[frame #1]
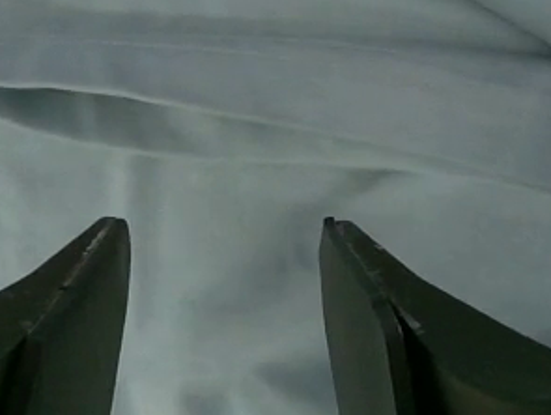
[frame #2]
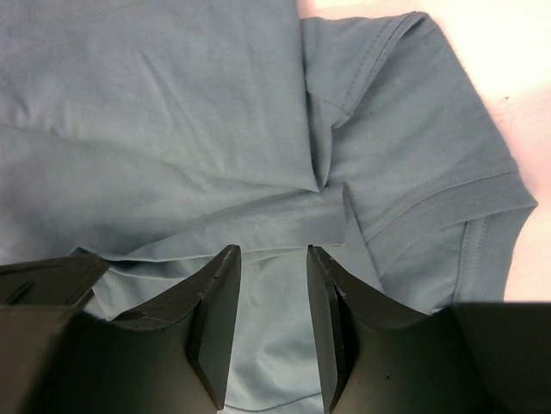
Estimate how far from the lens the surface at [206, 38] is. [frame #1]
About 19.2 cm
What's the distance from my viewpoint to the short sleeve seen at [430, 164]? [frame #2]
About 18.9 cm
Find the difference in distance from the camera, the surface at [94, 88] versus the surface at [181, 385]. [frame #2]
About 13.7 cm
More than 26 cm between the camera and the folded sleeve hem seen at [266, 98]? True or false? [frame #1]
False
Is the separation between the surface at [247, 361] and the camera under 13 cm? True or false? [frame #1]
False
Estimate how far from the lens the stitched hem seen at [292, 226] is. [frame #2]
About 21.1 cm
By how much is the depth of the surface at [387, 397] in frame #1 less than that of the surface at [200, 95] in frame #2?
10.2 cm
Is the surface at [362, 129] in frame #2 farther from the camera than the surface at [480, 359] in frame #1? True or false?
True
